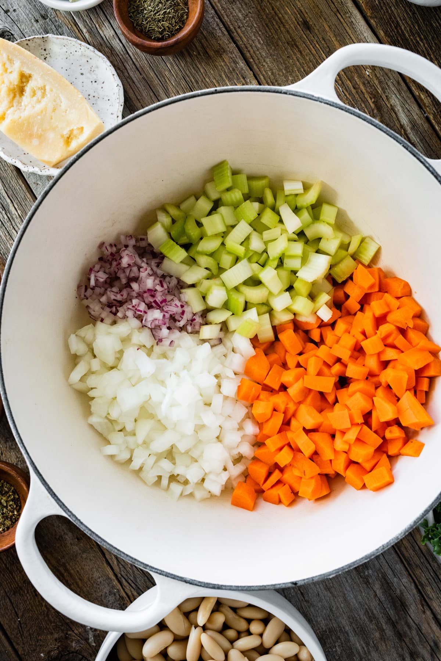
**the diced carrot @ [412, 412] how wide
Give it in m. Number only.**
0.016

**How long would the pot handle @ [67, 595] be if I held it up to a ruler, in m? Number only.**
0.095

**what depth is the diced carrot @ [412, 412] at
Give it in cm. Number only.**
43.5

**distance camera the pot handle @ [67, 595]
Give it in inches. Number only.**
16.0

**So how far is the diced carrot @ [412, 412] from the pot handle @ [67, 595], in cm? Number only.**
22.9

